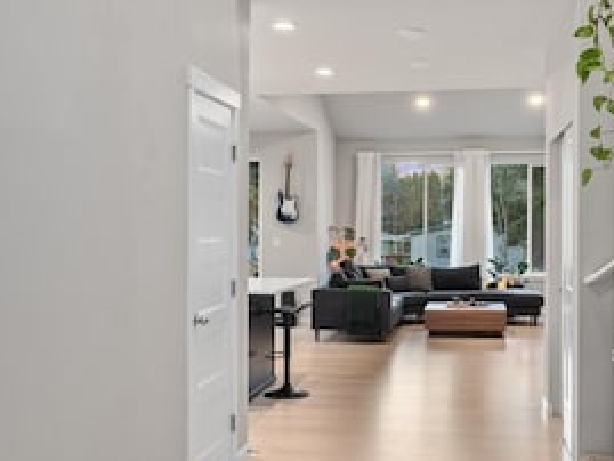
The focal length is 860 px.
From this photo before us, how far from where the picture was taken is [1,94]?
240 centimetres

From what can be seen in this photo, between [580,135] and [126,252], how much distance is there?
2.49 metres

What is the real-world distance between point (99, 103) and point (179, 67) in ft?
2.68

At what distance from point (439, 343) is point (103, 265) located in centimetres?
704

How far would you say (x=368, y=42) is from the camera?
6.24 metres

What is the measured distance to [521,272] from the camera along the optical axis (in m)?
13.0

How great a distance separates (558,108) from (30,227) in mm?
3990

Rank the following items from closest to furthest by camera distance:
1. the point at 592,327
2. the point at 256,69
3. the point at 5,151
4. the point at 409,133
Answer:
the point at 5,151, the point at 592,327, the point at 256,69, the point at 409,133

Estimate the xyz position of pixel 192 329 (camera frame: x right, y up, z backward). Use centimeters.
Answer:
(-52, -45, -400)

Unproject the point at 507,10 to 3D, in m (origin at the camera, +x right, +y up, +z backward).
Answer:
(1.24, 1.36, -5.19)

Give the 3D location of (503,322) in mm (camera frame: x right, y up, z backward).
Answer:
(2289, -1066, -10042)

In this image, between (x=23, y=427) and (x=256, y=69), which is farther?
(x=256, y=69)

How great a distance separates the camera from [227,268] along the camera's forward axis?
180 inches

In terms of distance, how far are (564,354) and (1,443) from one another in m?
3.92

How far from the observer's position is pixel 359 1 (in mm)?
5045

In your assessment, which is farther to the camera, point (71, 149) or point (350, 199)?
point (350, 199)

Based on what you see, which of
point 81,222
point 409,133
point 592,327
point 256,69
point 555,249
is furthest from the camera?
point 409,133

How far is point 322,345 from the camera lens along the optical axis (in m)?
9.56

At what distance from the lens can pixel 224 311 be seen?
4.53 meters

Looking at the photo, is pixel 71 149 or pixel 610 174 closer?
pixel 71 149

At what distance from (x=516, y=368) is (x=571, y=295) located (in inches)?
124

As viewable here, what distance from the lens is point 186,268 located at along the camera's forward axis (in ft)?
12.9

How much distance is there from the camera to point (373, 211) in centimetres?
1312
